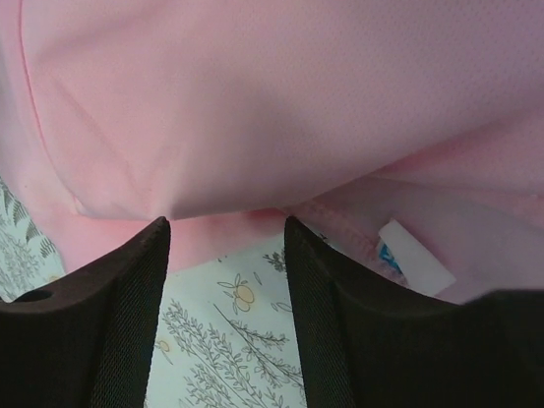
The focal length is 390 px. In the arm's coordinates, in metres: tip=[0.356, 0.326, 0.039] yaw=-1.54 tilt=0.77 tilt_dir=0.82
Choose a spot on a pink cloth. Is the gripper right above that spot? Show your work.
Pink cloth: at (348, 83)
Where the gripper would land: (250, 209)
Gap right in the image ≈ 0.044 m
Gap up in the image ≈ 0.058 m
Image right, in the arm's axes = (cos(yaw), sin(yaw)) = (cos(-1.54), sin(-1.54)) = (0.031, -1.000)
Image up, in the arm's axes = (-sin(yaw), cos(yaw)) = (1.000, 0.031)
Move = gap right × image right + gap up × image up = 0.044 × (0.031, -1.000) + 0.058 × (1.000, 0.031) = (0.059, -0.042) m
New position = tip + move = (0.356, 0.326) + (0.059, -0.042) = (0.415, 0.284) m
Length of the move = √(0.059² + (-0.042)²) = 0.072 m
Lined up (within 0.02 m)? 0.072 ≥ 0.02, so no
